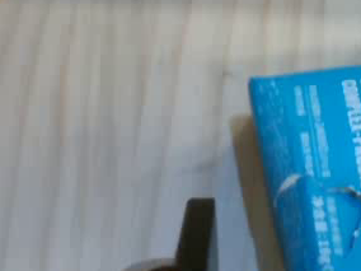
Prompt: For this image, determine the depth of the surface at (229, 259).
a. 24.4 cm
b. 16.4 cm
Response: a.

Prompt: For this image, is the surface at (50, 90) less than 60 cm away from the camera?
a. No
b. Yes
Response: b.

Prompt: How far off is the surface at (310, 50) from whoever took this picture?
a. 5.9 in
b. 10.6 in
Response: b.

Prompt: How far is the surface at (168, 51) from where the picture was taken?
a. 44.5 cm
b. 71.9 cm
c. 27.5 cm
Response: c.

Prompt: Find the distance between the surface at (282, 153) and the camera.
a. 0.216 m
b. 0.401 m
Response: a.

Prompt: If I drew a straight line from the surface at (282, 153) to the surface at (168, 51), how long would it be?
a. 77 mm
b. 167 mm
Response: a.

